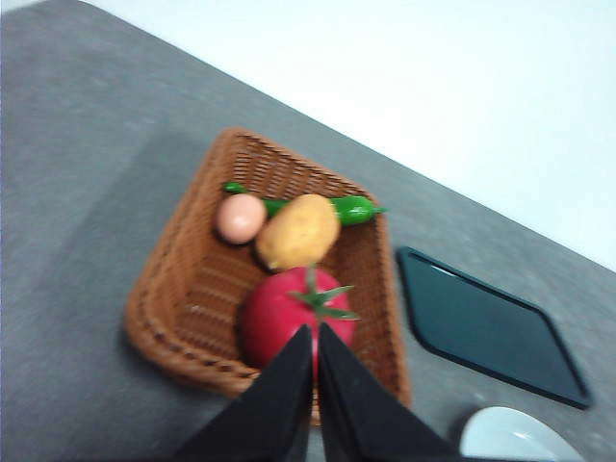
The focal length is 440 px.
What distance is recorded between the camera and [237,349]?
325 mm

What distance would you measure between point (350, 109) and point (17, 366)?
2.020 ft

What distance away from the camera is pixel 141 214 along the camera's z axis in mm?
389

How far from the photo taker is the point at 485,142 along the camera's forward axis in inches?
31.07

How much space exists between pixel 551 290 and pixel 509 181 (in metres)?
0.221

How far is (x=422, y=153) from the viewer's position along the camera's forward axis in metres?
0.800

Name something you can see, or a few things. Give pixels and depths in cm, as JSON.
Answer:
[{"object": "orange-brown fruit", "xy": [299, 232], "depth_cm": 37.0}, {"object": "brown wicker basket", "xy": [184, 290], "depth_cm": 33.1}, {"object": "round glossy red tomato", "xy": [290, 322], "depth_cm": 28.5}]

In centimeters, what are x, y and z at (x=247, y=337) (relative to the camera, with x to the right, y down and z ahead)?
(-4.7, 7.3, 30.2)

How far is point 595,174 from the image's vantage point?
32.79 inches

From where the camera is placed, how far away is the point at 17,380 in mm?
248

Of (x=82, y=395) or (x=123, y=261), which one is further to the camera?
(x=123, y=261)

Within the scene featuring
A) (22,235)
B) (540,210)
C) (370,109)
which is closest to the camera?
(22,235)

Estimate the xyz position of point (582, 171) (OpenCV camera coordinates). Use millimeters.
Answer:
(504, -113, 828)

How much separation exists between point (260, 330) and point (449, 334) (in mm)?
272

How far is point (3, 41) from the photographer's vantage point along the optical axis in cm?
47.4

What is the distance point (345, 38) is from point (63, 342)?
1.900ft

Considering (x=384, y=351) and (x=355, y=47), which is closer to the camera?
(x=384, y=351)

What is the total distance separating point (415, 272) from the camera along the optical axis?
0.549 m
